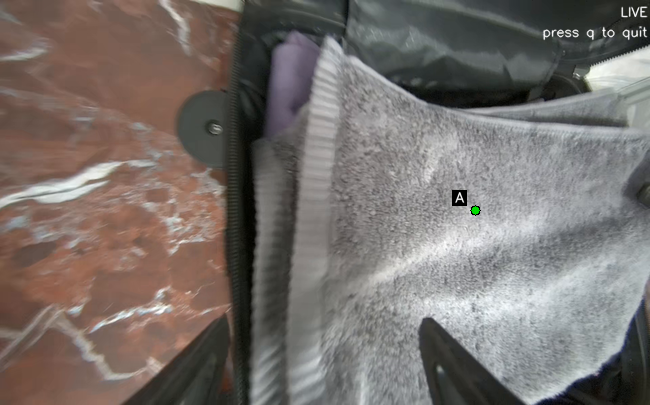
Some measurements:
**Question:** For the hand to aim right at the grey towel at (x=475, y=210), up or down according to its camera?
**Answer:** up

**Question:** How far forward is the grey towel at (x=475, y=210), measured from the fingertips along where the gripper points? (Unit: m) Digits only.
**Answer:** 0.077

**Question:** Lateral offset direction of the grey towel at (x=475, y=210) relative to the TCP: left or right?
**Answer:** right

